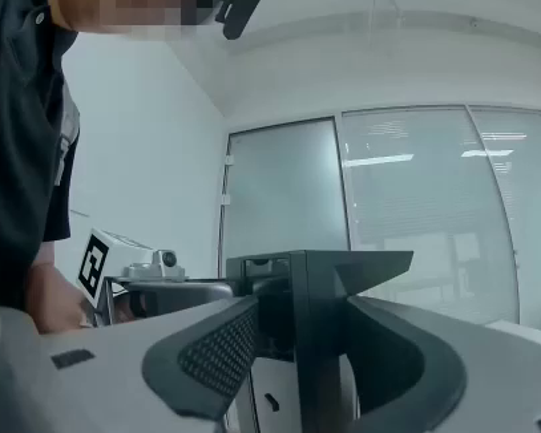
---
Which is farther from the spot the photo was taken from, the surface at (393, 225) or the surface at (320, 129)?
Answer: The surface at (320, 129).
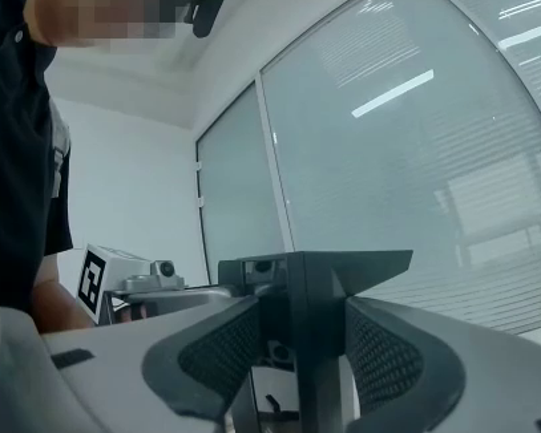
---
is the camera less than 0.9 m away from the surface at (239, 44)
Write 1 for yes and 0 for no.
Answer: 0
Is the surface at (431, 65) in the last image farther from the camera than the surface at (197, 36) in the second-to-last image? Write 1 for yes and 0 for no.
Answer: 0
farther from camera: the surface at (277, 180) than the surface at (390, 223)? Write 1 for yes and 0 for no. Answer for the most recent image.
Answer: 1
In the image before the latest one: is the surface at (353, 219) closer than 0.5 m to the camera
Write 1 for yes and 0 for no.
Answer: 0
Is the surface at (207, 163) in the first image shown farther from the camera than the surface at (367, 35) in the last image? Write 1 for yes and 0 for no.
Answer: 1
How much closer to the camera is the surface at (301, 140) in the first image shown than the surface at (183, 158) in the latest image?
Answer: 0.29 m.
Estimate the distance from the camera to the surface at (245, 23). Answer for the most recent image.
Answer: 1.32 m.
